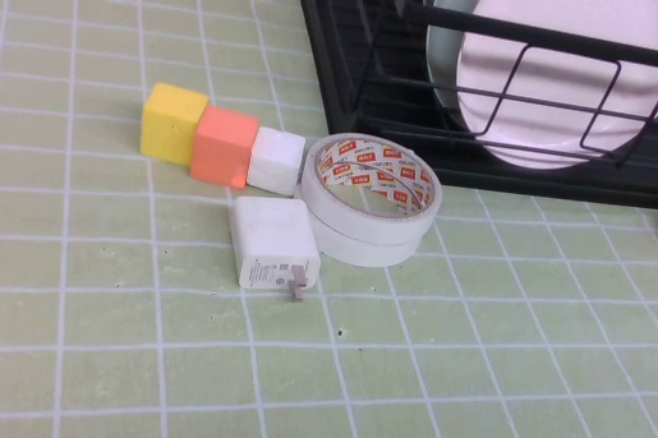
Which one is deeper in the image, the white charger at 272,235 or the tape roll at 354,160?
The tape roll is further.
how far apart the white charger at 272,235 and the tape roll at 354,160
Estimated: 11.5 centimeters.
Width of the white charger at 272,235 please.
About 4.7 centimeters, judging by the image.
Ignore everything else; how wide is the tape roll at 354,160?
8.9 centimeters wide.
